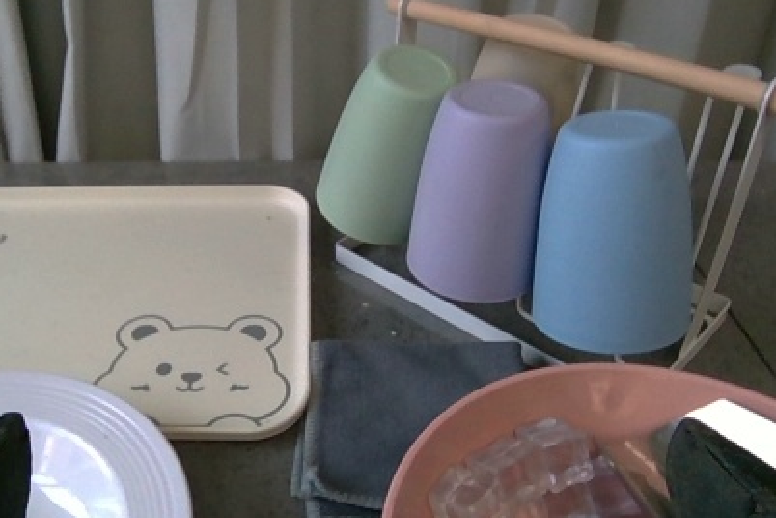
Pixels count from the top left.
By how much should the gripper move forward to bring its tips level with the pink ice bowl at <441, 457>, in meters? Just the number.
0.140
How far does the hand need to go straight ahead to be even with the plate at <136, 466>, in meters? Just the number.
0.184
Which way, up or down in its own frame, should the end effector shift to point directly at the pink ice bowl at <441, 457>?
down
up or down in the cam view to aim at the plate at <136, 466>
down
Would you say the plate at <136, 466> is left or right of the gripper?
left
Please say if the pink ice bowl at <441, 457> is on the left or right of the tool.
right
